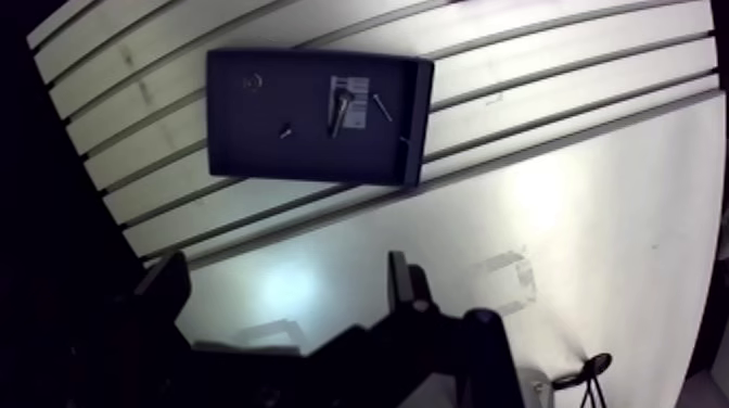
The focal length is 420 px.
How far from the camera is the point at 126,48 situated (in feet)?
1.186

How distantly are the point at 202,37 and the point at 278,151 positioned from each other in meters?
0.144

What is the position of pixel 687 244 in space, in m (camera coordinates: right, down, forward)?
(0.476, 0.043, 0.467)

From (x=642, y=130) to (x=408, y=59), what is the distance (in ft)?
0.968

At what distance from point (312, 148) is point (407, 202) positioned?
11.3 centimetres

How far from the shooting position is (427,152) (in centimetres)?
42.2

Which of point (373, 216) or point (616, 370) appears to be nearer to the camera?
point (373, 216)

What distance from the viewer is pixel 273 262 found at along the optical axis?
467 mm

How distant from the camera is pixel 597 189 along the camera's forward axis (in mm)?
431

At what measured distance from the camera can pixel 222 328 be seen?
1.681 feet

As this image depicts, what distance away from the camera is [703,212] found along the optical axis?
443 millimetres

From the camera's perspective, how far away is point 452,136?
0.415 m

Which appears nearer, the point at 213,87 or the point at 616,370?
the point at 213,87

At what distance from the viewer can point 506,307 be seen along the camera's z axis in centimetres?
50.0

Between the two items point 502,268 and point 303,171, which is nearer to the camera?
point 303,171

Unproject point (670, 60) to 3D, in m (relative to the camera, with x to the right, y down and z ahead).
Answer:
(0.369, -0.184, 0.366)

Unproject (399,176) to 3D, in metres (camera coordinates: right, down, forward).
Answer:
(0.040, -0.039, 0.416)

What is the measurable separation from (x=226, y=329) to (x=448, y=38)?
0.437 metres

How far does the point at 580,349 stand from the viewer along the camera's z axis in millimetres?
546

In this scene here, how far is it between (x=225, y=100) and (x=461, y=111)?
236 millimetres

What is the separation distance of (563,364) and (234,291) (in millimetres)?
491
